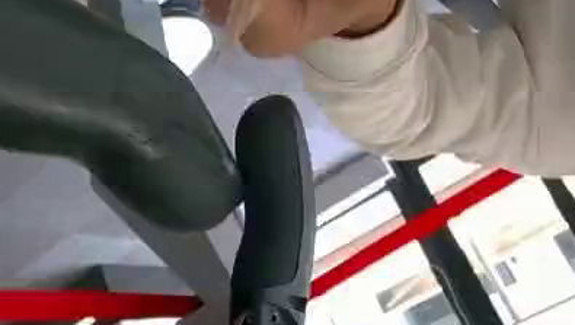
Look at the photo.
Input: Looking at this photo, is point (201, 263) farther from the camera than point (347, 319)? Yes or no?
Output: no
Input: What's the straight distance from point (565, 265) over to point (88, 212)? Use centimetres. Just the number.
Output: 236
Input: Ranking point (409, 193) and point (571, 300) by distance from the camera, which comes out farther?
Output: point (409, 193)
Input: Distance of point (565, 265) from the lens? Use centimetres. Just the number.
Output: 324
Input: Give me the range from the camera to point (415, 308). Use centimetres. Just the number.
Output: 366
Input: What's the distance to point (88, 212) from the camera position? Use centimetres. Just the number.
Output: 272
